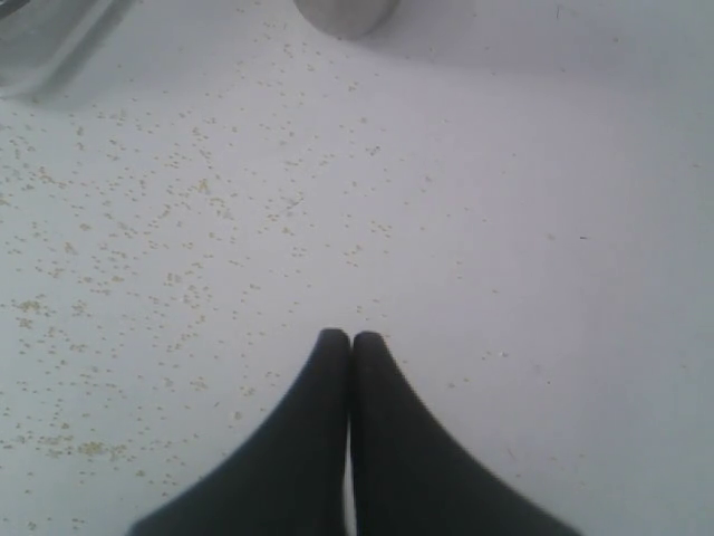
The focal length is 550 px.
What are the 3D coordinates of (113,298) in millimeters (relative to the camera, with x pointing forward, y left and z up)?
(338, 148, -33)

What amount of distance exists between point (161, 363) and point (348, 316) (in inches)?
4.54

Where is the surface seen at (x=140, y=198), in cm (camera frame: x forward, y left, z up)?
(35.2, 13.7, 2.9)

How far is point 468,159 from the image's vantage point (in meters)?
0.37

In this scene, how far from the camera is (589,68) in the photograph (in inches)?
15.19

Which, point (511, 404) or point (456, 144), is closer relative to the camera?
point (511, 404)

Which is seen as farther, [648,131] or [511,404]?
[648,131]

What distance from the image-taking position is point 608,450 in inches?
12.93

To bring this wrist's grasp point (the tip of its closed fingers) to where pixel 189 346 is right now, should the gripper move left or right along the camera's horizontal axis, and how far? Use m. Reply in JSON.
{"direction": "left", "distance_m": 0.100}

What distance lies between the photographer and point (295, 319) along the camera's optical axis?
339 mm

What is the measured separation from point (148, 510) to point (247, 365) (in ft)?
0.31

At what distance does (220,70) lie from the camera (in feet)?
1.22

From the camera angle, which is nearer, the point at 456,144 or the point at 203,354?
the point at 203,354

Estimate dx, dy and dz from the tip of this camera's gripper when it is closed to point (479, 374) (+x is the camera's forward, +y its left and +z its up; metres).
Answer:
(0.216, -0.076, -0.047)

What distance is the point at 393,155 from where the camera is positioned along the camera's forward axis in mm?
366

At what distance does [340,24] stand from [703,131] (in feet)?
0.84

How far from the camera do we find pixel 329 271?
347 millimetres

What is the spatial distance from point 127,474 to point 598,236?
321 mm

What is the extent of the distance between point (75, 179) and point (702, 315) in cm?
40.6

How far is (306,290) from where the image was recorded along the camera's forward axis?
13.53 inches

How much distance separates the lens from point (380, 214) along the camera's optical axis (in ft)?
1.17

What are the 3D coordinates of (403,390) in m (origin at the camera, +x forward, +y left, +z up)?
(0.095, -0.008, -0.025)

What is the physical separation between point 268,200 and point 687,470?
0.30m

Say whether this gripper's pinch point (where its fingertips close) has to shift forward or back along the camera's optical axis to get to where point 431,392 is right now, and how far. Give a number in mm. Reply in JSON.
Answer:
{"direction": "forward", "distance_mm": 212}

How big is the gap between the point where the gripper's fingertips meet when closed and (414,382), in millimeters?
223
